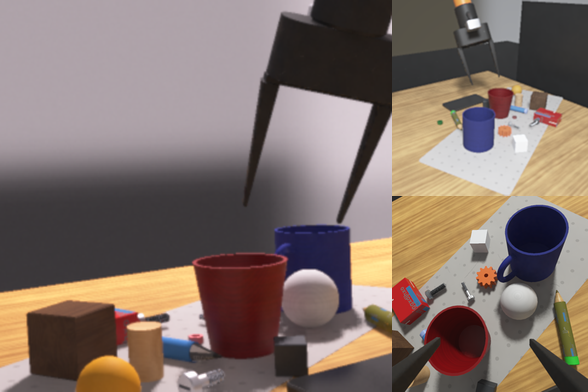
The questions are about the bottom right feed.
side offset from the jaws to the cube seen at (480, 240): Left 10 millimeters.
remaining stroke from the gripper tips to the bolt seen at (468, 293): 143 millimeters.
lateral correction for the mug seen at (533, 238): Right.
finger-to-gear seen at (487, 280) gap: 149 millimeters.
